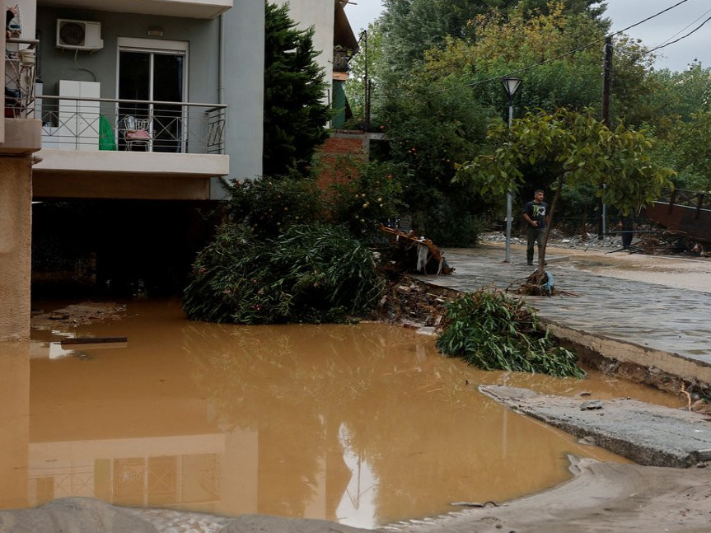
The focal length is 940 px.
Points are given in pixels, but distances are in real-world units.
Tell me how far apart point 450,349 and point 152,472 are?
6155mm

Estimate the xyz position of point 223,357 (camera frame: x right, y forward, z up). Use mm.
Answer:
(-1725, 12225, -1186)

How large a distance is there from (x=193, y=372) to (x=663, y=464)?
595cm

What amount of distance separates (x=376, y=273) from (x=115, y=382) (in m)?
7.93

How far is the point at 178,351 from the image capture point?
41.1 ft

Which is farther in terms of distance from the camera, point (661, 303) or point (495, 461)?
point (661, 303)

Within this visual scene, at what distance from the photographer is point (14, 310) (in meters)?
12.6

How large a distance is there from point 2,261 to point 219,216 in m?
5.73

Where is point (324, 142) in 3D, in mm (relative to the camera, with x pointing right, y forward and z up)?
(-732, 21863, 2885)

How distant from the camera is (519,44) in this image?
43161 millimetres

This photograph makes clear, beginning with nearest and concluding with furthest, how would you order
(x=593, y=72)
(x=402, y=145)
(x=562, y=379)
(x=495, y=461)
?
(x=495, y=461) → (x=562, y=379) → (x=402, y=145) → (x=593, y=72)

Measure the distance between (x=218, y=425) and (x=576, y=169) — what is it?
361 inches

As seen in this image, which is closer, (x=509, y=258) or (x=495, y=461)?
(x=495, y=461)

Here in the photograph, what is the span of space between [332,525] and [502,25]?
4263cm

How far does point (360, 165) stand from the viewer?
18458mm

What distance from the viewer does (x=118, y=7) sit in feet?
55.2

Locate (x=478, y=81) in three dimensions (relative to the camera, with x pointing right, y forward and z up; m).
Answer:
(4.86, 37.20, 7.34)

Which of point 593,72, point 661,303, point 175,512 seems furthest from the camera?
point 593,72

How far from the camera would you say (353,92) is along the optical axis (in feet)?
197

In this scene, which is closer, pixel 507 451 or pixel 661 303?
pixel 507 451

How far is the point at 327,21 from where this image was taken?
3248cm

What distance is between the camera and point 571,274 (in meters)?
20.9

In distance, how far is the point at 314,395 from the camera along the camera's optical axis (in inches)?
393
